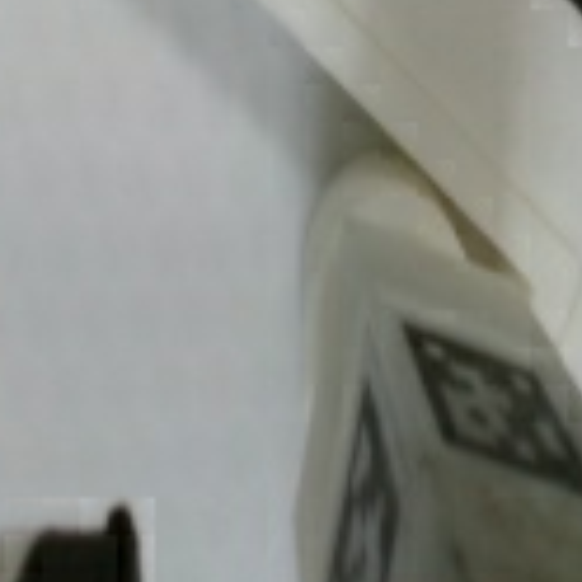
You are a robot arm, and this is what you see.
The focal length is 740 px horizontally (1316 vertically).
Of the surface at <91, 298> and the leg at <467, 448>, the camera is farther from the surface at <91, 298>.
The surface at <476, 49> sits 4.7 inches from the camera.
The picture puts the surface at <424, 377> at a depth of 3.4 inches.
In camera coordinates, the surface at <354, 420> has a depth of 3.7 inches.
Subtracting the depth of the surface at <396, 359> from that of the surface at <147, 119> gives 2.5 inches.
The distance from the camera to the surface at <199, 471> is 6.3 inches.
